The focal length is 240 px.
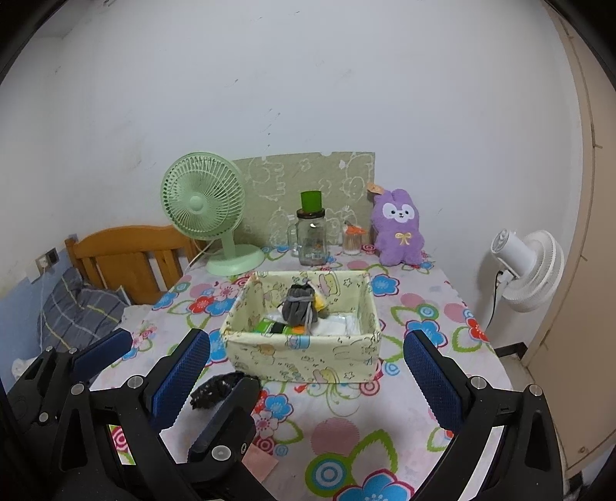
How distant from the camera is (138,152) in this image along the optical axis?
0.621 m

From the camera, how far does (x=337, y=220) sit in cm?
70.3

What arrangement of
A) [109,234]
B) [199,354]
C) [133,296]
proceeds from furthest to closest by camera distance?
[133,296] → [109,234] → [199,354]

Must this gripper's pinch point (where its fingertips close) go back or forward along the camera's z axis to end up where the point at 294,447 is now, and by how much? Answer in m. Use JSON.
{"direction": "forward", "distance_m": 0.086}

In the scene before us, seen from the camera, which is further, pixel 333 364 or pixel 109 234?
pixel 109 234

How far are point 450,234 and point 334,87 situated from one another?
58.0cm

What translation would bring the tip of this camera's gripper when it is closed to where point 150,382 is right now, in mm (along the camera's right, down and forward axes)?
(-57, 6, -66)

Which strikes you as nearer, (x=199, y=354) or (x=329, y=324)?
(x=199, y=354)

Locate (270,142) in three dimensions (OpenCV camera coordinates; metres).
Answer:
(-0.101, -0.345, 0.609)

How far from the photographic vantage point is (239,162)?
64.1 centimetres

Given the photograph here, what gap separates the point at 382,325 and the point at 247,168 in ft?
1.835

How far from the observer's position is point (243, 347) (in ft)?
0.881

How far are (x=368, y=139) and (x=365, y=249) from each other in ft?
1.055

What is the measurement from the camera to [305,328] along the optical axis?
317 millimetres

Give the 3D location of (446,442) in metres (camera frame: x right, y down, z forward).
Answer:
(0.167, 0.214, 0.186)

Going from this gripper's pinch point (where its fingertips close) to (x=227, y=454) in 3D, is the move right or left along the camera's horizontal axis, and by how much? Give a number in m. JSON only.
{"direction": "left", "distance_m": 0.027}

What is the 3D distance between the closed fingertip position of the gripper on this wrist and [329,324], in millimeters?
242

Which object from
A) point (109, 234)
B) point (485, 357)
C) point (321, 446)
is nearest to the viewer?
point (321, 446)

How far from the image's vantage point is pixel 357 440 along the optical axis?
21.7 centimetres

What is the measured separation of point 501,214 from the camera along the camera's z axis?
0.621 m

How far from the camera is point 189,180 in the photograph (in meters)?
0.444

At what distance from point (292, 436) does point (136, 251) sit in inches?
35.08

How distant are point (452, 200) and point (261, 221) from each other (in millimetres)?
616

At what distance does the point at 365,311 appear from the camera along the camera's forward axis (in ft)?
1.056

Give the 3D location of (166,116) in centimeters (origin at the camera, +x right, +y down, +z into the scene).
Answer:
(-45.8, -48.2, 56.7)

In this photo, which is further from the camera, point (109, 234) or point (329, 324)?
point (109, 234)

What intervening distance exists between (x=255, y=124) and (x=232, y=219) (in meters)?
0.307
